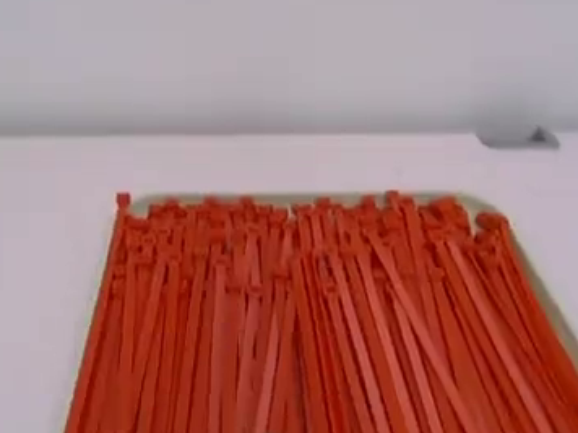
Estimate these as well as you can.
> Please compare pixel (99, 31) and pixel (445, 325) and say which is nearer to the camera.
Pixel (445, 325).
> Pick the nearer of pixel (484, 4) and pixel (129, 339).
Pixel (129, 339) sits closer.
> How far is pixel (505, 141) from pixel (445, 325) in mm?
Roughly 287 mm.
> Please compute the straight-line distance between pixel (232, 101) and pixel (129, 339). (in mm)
Looks like 287 mm.
